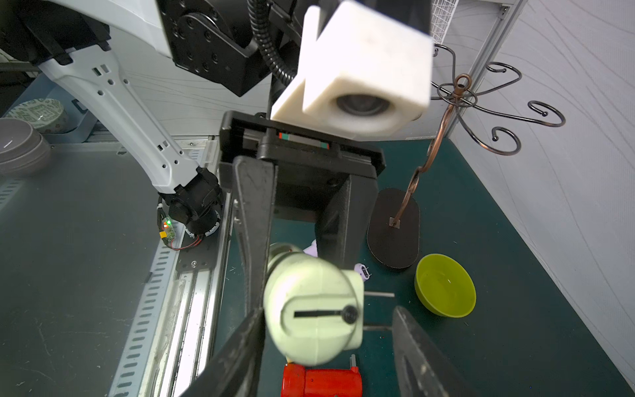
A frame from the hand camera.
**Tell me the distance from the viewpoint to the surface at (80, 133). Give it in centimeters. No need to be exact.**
63 cm.

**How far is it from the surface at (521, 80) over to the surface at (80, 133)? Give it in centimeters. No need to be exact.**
121 cm.

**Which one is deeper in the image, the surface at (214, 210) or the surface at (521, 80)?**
The surface at (521, 80).

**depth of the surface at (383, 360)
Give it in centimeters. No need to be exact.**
39 cm.

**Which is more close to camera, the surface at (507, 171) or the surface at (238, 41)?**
The surface at (238, 41).

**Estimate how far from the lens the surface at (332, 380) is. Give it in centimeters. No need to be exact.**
34 cm.

